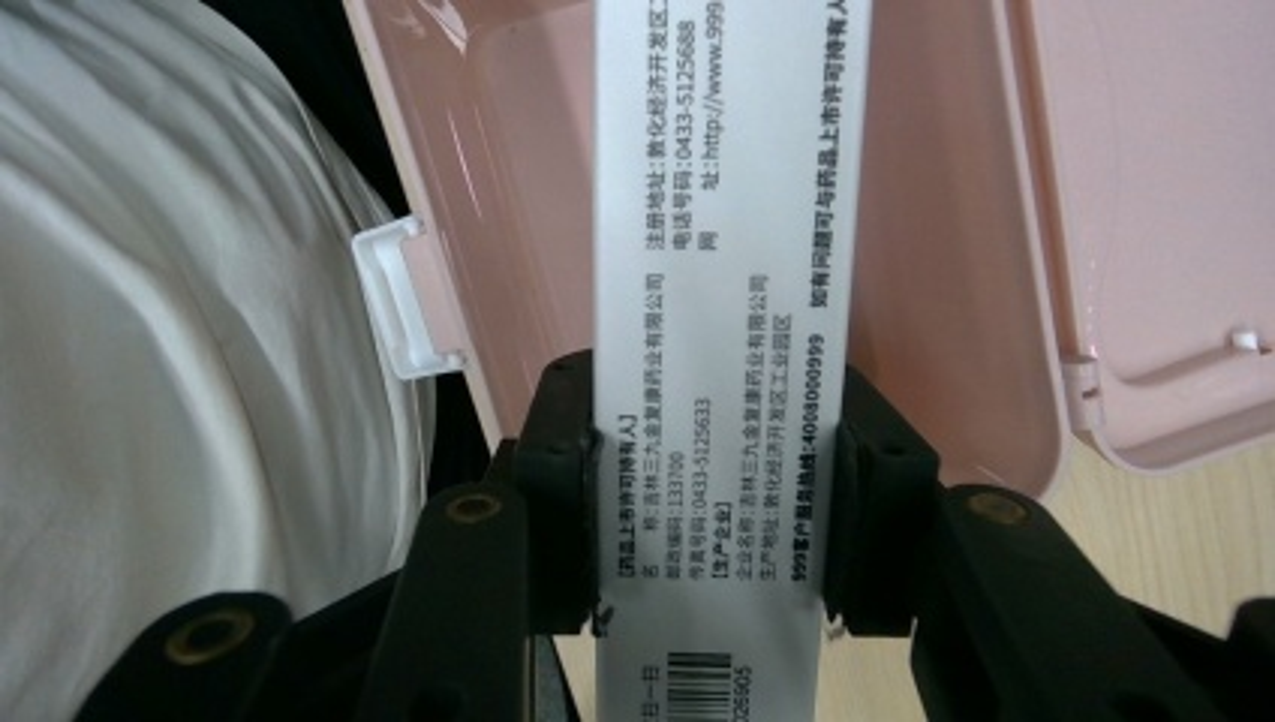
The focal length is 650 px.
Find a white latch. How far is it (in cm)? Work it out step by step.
Pixel: (395, 332)
Edge pixels: (380, 226), (429, 375)
Size in pixels = √((429 − 380)² + (375 − 226)²) = 157 px
Physical size ≈ 4.6 cm
Depth = focal length × physical size / size in pixels = 650 × 4.6 / 157 = 19.0 cm
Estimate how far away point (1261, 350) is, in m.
0.21
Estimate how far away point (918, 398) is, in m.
0.25
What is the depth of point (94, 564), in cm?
23.0
